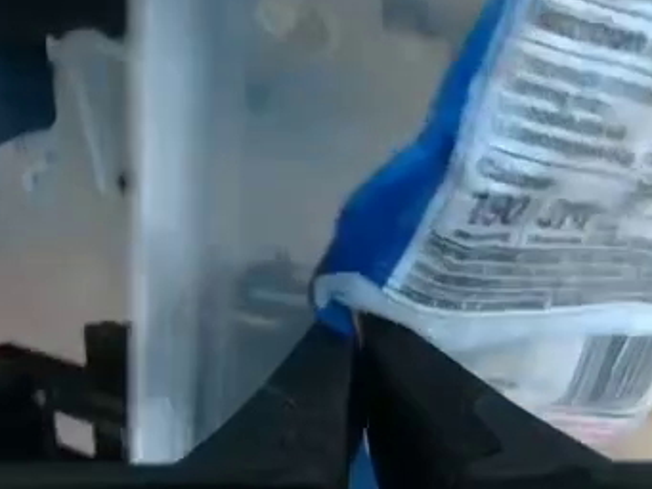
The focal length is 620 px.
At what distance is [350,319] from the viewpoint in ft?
0.33

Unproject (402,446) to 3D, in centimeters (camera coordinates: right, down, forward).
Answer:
(0.9, 2.5, 7.8)

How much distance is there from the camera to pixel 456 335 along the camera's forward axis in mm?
107

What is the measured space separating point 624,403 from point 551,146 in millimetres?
67

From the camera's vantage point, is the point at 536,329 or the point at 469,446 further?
the point at 536,329

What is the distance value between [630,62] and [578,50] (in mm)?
10

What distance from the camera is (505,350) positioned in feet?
0.37

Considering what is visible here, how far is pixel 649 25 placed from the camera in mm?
96

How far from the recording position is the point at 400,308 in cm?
10.1

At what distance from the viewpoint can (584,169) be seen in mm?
104

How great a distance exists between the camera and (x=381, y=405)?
87 mm

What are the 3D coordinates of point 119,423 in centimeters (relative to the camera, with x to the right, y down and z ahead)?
(-9.9, 8.5, 29.5)

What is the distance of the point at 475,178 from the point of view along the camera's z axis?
9.7 cm

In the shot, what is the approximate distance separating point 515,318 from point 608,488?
76 mm

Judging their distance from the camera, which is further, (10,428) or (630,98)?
(10,428)

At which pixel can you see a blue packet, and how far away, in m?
(633, 165), 0.108 m

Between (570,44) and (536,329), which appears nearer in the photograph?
(570,44)

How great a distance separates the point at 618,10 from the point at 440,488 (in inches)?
2.92
